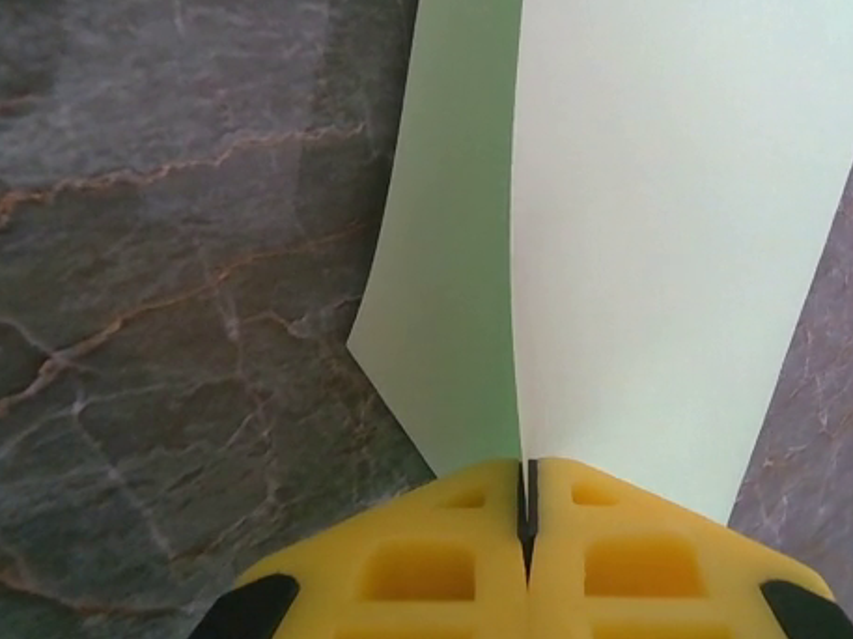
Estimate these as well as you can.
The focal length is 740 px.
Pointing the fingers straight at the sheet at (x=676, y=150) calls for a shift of 0.024 meters right and 0.030 meters up.
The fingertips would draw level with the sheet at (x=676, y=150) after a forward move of 0.046 meters.
